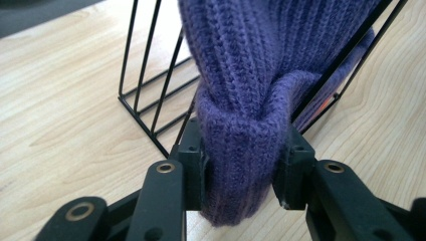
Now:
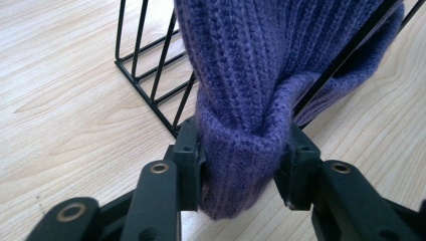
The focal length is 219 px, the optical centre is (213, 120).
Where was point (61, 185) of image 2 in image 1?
hidden
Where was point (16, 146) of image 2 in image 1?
[33, 176]
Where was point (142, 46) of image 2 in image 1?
[143, 81]
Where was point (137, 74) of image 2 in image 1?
[138, 108]
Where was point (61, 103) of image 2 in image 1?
[71, 136]
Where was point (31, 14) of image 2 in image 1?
[42, 54]
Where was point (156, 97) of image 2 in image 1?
[155, 129]
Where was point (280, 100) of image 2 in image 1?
moved
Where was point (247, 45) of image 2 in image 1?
moved
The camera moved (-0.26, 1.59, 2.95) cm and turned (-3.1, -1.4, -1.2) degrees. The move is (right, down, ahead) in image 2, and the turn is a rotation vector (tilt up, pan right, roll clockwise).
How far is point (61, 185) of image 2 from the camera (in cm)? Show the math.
In image 1: hidden, so can't triangulate
Estimated depth ≈ 15.6 cm
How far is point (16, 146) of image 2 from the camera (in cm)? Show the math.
In image 1: (33, 176)
Lens distortion: small
Without the rotation = (33, 176) rotated by (3.1, 1.4, 1.2) degrees = (43, 159)
Disparity in x = 43 - 16 = 27 px
Pixels from centre = 43 - 213 = -170 px
Depth = (focal length × move right - pixels from centre × move ahead) / disparity = (219 × (-0.26) - (-170) × 2.95) / 27 = (-56.94 - (-501.5)) / 27 = 444.56 / 27 = 16.5 cm
